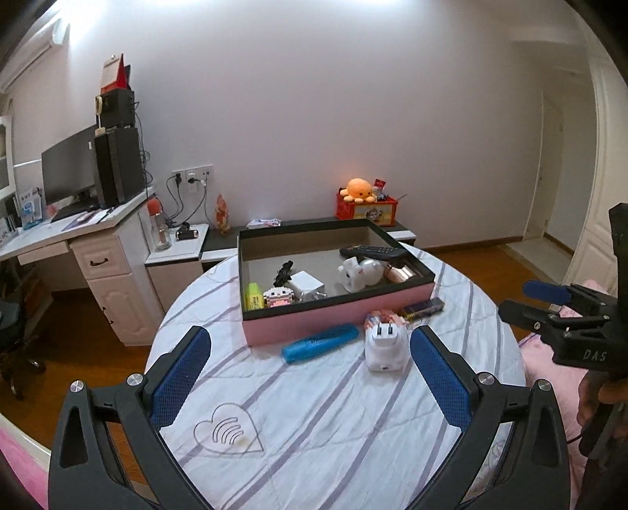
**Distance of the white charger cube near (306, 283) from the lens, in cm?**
36.4 cm.

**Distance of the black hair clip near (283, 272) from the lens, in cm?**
38.3 cm.

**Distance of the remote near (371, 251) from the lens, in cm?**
41.2 cm.

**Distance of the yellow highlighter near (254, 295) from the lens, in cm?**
34.7 cm.

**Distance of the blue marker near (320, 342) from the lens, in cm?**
28.1 cm.

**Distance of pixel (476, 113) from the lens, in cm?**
135.6 cm.

